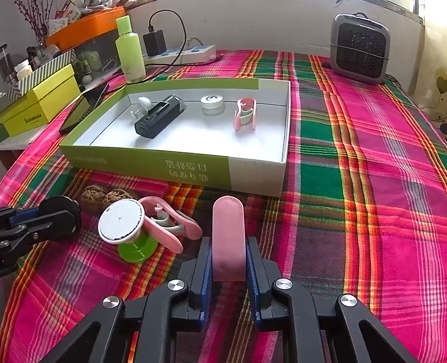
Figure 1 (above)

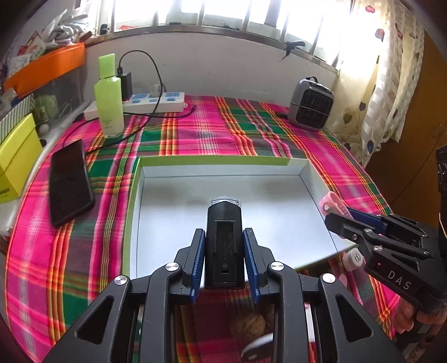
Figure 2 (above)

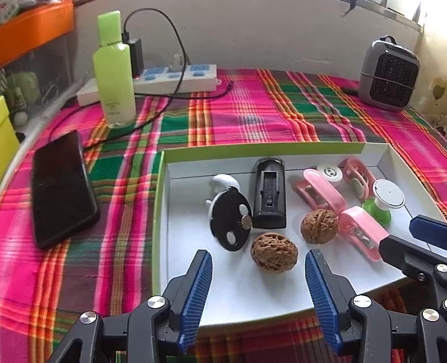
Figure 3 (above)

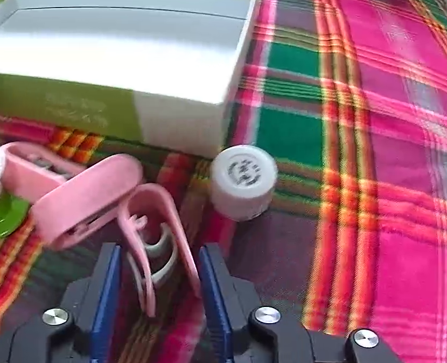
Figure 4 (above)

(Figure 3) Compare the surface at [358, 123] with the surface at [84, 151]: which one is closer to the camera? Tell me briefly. It's the surface at [84, 151].
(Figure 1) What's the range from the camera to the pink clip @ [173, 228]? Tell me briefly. Looks like 13.4 centimetres.
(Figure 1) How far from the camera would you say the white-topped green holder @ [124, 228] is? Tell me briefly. Somewhere near 11.6 centimetres.
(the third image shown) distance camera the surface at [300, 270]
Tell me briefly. Estimated at 16.1 centimetres.
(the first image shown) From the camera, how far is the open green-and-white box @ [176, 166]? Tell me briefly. The open green-and-white box @ [176, 166] sits about 16.1 centimetres away.
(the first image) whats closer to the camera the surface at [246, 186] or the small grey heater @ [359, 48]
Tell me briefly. The surface at [246, 186] sits closer.
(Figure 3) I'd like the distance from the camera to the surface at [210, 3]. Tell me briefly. Estimated at 43.3 centimetres.
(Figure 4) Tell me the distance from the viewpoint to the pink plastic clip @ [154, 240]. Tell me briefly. It's 12.6 centimetres away.
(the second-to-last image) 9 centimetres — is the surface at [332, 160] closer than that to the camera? nope
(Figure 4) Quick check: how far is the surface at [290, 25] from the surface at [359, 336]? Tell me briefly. Roughly 23.9 centimetres in a straight line.
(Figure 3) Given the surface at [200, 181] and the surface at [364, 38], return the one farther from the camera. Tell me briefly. Farther: the surface at [364, 38]
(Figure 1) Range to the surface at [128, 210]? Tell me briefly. 12.6 centimetres or so.
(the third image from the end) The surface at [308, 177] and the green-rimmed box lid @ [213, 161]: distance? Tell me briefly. Just about 15.0 centimetres.
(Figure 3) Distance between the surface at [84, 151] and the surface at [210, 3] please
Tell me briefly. ~42.0 centimetres
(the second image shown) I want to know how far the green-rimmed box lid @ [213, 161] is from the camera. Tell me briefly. It's about 21.3 centimetres away.
